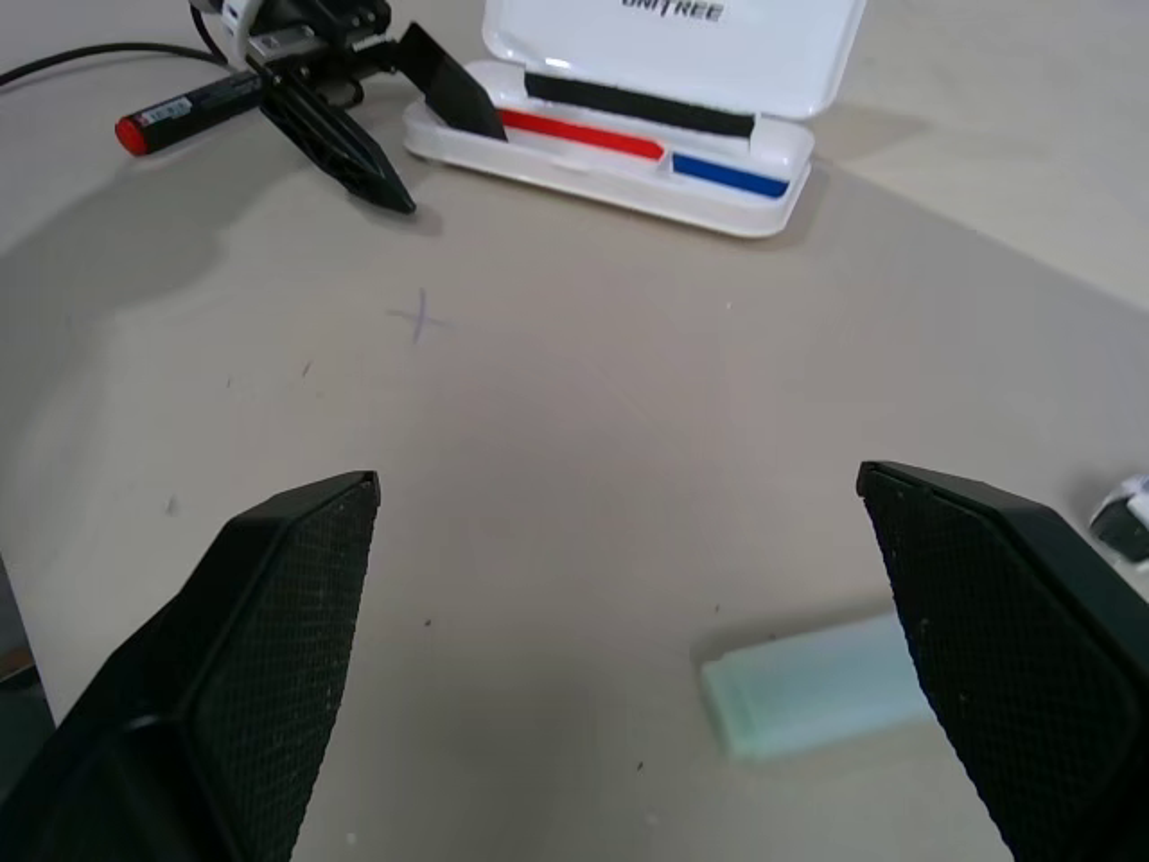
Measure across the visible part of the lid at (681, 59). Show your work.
True size ≈ 18.6 cm
Edge pixels: (501, 59), (846, 59)
Size in pixels = 846 − 501 = 345 px
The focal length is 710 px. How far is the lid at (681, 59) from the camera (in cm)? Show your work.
Distance from the camera = focal length × true size ÷ size in pixels = 710 × 18.6 ÷ 345 = 38.3 cm
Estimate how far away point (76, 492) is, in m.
0.230
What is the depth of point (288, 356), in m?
0.271
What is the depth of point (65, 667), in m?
0.191
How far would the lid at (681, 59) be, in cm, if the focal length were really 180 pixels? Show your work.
Distance from the camera = focal length × true size ÷ size in pixels = 180 × 18.6 ÷ 345 = 9.7 cm
